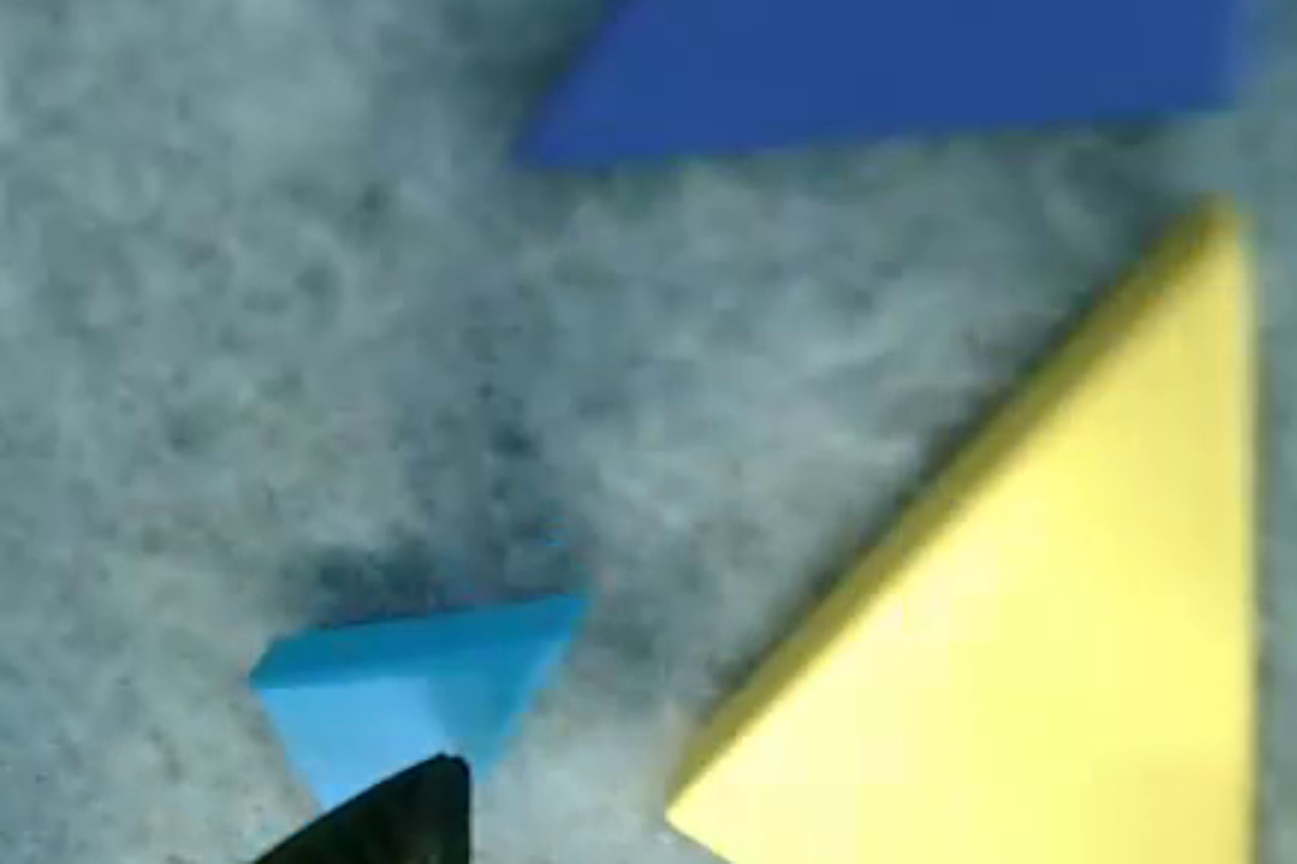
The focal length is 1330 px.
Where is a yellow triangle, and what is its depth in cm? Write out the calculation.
Pixel: (1028, 758)
Opposite edges: (744, 687), (1257, 690)
Apparent span = sqrt((1257 - 744)^2 + (690 - 687)^2) = 513 px
Actual span: about 4.1 cm
Depth = focal length * actual span / apparent span = 1330 * 4.1 / 513 = 10.6 cm
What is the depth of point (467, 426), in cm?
11.6
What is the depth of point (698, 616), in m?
0.120
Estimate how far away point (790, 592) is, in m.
0.116
